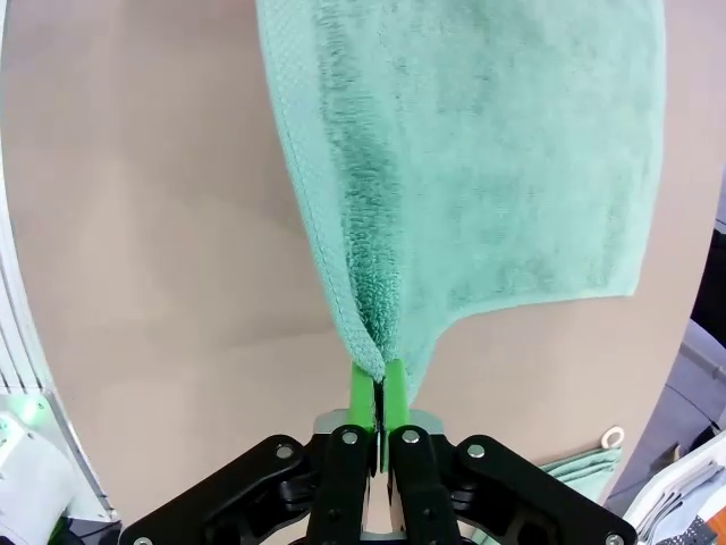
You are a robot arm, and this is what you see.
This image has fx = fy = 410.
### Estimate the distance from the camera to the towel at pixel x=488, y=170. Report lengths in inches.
about 9.4 inches

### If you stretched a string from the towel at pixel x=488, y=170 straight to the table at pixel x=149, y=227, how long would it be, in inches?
about 8.0 inches

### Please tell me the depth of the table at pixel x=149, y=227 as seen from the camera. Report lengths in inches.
about 8.3 inches

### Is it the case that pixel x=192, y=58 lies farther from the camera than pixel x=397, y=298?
yes

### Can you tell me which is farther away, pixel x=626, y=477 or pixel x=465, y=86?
pixel x=626, y=477

